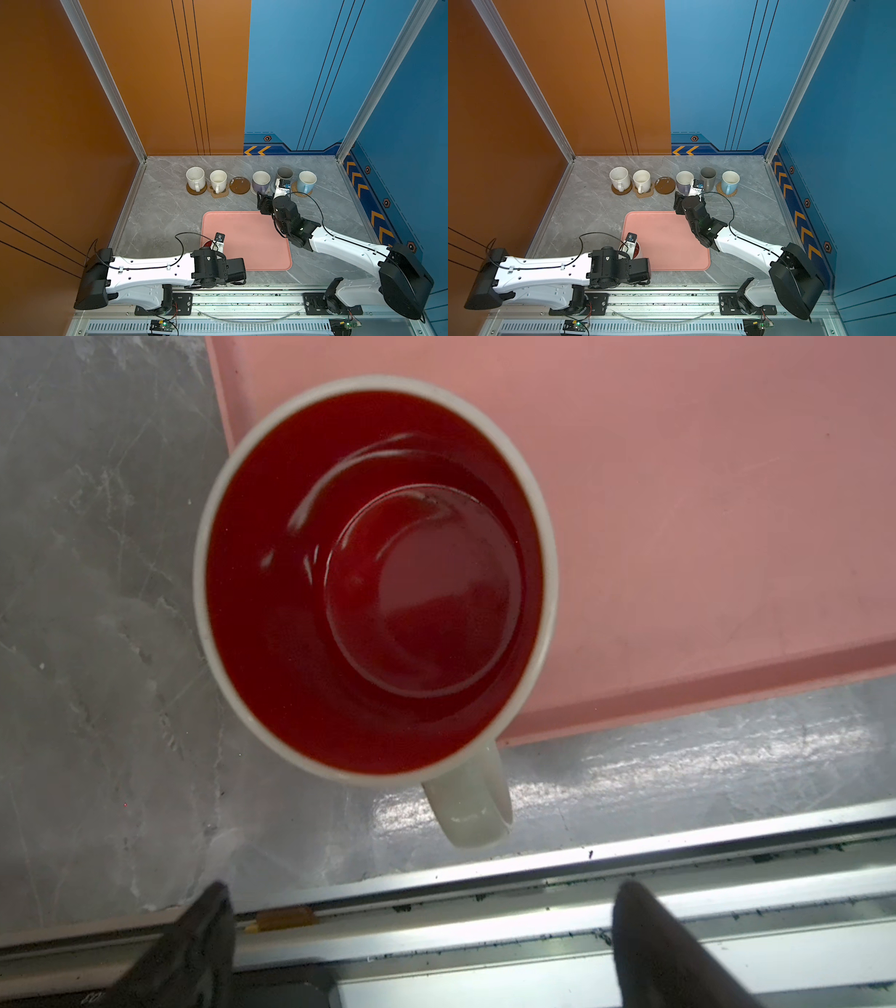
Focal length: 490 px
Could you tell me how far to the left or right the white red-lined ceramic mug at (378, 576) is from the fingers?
1.5cm left
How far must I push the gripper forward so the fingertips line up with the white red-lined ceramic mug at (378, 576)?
11.3cm
